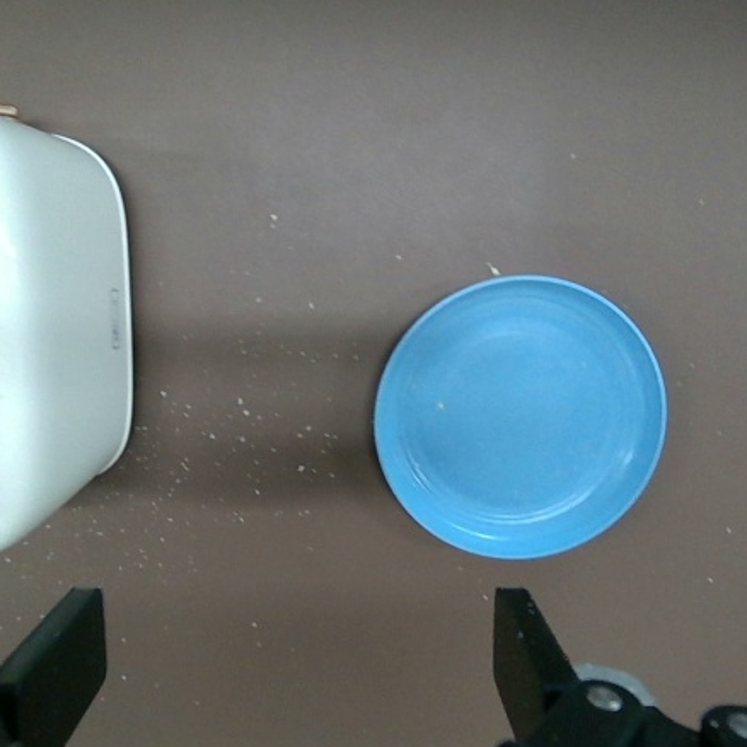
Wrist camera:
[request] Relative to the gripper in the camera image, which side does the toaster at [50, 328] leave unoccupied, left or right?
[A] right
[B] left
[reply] [A]
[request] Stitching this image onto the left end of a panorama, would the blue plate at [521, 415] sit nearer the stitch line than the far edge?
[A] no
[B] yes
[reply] [B]
